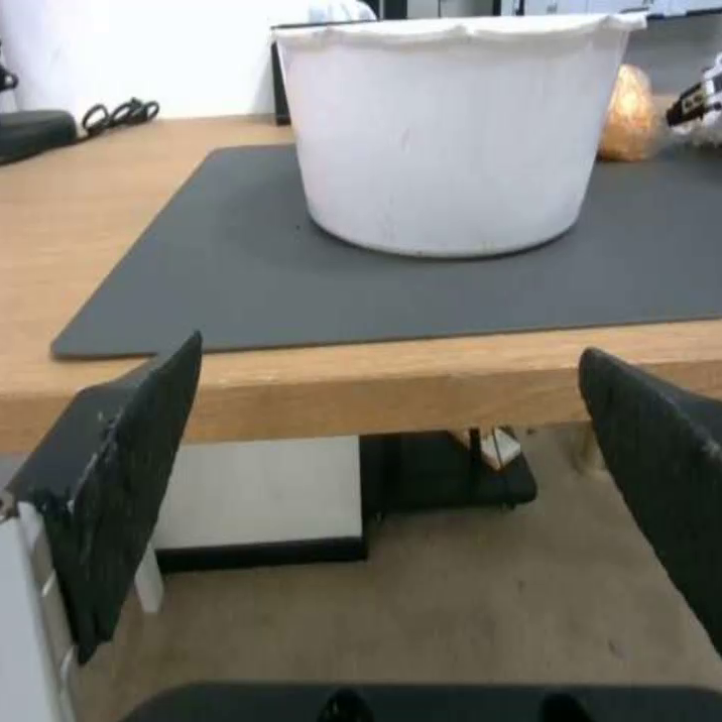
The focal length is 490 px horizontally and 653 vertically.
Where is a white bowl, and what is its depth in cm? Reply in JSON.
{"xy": [447, 134], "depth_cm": 26.4}
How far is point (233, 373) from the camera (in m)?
0.238
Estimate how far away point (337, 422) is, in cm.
24.6
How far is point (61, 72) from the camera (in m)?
0.780
